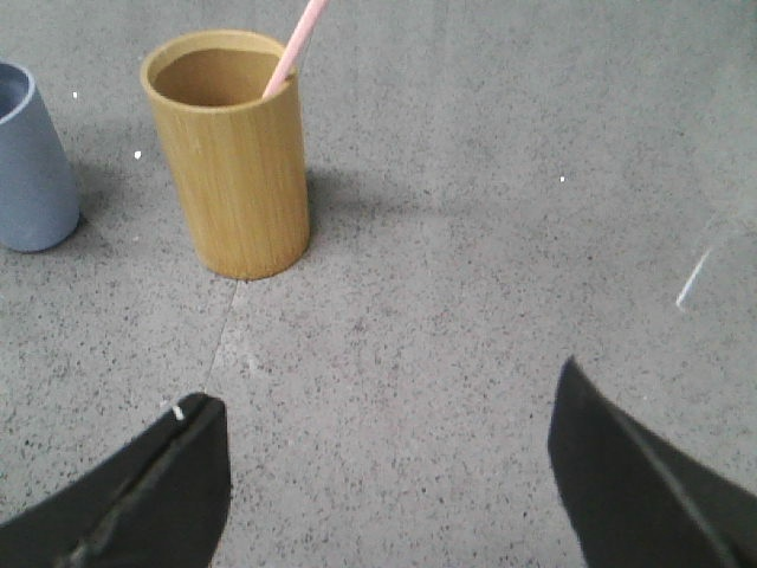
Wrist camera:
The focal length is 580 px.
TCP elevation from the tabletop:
19.2 centimeters
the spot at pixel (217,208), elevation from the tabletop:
6.5 centimeters
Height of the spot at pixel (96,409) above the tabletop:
0.0 centimeters
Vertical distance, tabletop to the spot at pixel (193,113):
13.0 centimeters
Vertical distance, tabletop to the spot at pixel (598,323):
0.0 centimeters
